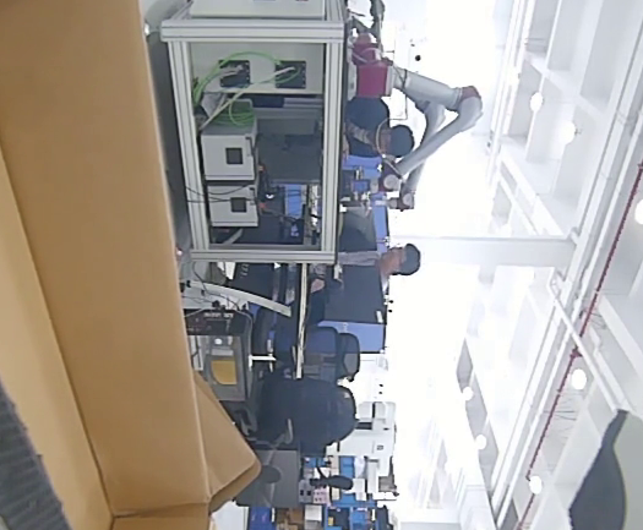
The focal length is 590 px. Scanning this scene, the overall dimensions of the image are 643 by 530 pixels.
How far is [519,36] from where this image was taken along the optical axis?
5308 mm

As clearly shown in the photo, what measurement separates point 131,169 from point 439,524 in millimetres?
5275

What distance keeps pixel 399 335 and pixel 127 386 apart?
4765 millimetres

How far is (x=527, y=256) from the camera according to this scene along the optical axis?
4.332 meters

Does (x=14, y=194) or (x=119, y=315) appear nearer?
(x=14, y=194)

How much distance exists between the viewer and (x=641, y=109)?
3.706 m

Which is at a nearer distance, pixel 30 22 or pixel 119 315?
pixel 30 22

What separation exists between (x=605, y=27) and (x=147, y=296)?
4.697 metres

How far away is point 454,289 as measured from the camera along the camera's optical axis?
4.939 metres

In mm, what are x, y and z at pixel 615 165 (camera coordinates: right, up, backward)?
(1830, 611, -3841)

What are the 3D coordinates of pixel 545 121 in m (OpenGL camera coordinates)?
(1.806, 1.138, -5.045)

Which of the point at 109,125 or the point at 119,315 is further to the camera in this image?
the point at 119,315

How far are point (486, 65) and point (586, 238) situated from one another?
2.088 m

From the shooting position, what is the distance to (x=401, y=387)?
5.042 metres

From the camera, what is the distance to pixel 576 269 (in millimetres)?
4150

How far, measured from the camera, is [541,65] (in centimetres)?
512.6

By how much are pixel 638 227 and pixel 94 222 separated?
4.158m

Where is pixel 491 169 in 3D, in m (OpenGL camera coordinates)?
(1.464, 0.806, -5.325)

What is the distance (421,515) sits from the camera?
193.88 inches

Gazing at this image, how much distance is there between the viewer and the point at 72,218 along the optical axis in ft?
0.888

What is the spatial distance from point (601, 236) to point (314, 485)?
2.921 meters
